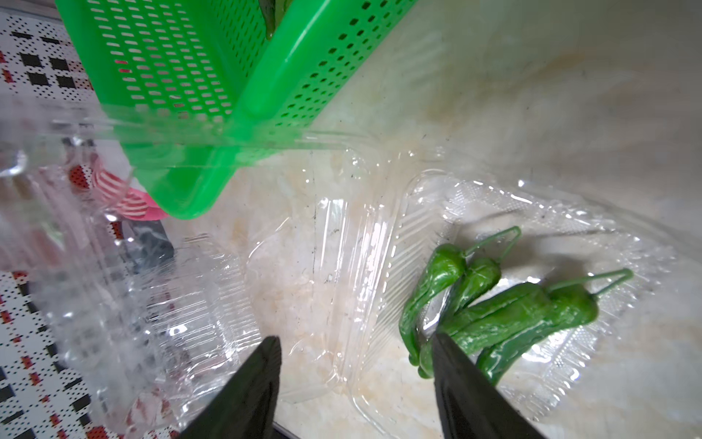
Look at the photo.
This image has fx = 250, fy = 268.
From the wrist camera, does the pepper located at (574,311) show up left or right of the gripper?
Right, as far as I can tell.
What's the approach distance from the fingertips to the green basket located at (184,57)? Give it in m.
Roughly 0.203 m.
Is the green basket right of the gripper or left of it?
Going by the photo, left.
